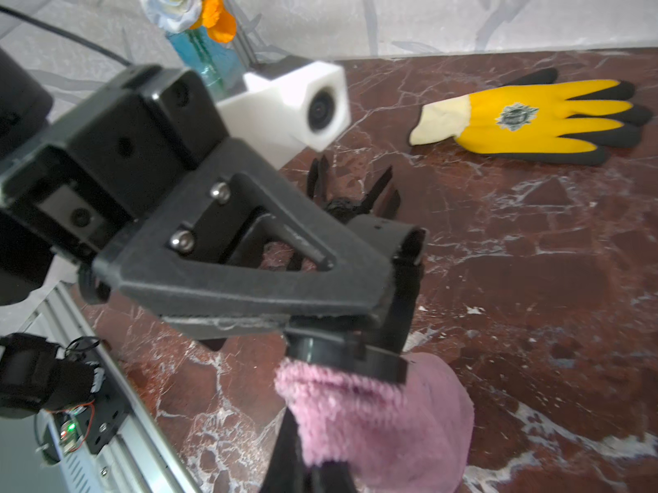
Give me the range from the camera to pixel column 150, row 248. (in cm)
8.1
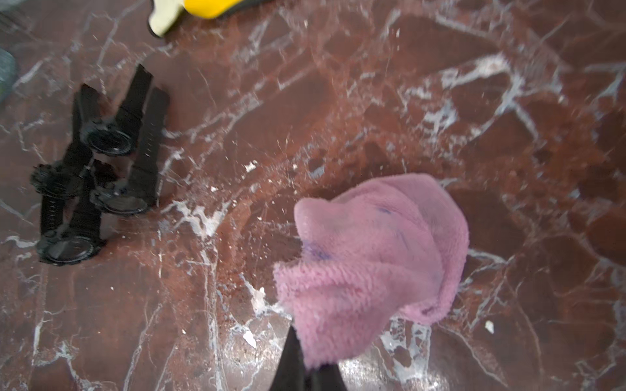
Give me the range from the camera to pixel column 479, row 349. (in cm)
16.1
